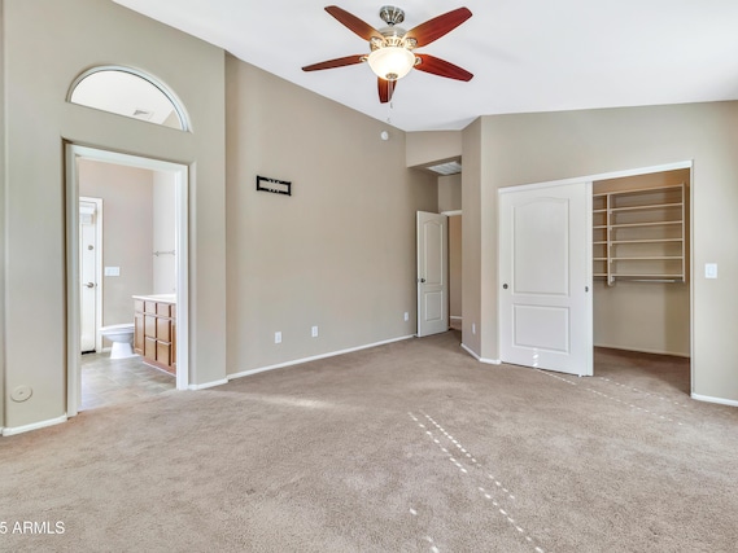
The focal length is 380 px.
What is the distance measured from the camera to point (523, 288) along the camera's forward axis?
4327 millimetres

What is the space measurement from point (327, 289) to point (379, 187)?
1776 mm

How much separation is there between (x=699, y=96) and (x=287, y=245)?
4.17m

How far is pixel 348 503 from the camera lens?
1.85 m

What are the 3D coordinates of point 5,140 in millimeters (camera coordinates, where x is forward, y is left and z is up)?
(2671, 2443, 919)

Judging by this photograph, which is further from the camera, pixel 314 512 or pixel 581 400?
pixel 581 400

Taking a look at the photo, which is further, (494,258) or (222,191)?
(494,258)

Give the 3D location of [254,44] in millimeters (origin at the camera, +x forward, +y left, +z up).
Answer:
(3496, 1031, 2116)

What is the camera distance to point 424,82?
12.5 ft

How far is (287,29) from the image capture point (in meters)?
3.15

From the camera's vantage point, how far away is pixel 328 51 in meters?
3.42

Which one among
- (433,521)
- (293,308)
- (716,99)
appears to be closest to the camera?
(433,521)

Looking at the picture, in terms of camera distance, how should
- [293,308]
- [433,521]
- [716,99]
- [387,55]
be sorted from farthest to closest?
[293,308] → [716,99] → [387,55] → [433,521]

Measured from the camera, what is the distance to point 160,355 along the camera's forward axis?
4.31m

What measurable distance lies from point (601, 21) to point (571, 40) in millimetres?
279

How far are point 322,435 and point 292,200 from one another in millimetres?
2776

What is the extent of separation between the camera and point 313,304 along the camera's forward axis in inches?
185

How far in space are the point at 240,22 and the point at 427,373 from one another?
12.1 feet

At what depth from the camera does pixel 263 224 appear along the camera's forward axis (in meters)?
4.20

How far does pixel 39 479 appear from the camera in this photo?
6.90 feet

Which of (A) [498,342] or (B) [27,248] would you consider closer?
(B) [27,248]

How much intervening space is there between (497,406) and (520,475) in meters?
1.08

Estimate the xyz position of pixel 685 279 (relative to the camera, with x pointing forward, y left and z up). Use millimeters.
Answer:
(4543, -3971, -33)
